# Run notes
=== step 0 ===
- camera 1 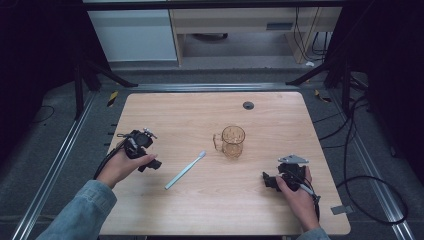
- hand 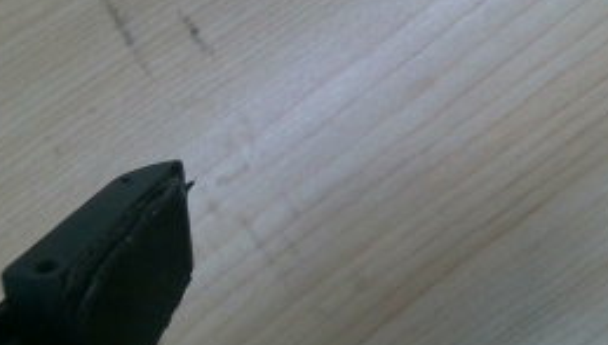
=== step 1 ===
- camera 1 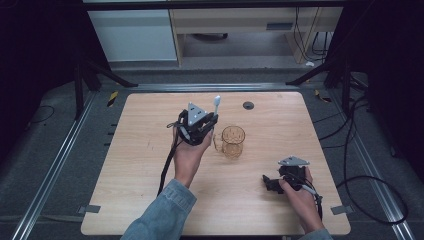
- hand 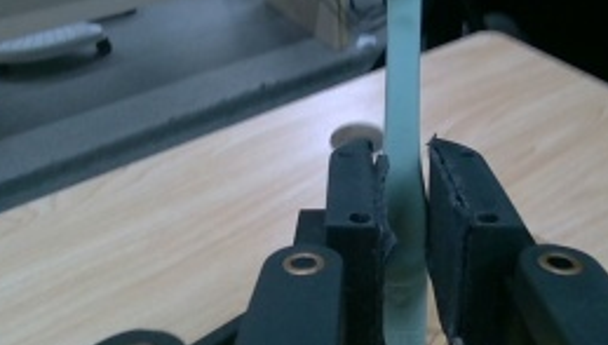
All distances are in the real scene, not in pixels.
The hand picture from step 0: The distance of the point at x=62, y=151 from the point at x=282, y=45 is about 0.086 m.
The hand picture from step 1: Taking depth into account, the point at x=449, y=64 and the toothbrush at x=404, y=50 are 0.453 m apart.
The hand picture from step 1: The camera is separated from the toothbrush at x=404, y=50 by 0.104 m.
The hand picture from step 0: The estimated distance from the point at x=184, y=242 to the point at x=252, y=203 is 0.082 m.
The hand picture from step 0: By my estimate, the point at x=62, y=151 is 0.186 m from the camera.
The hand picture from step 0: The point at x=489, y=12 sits 0.160 m from the camera.
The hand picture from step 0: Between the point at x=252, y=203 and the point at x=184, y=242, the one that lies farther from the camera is the point at x=252, y=203.
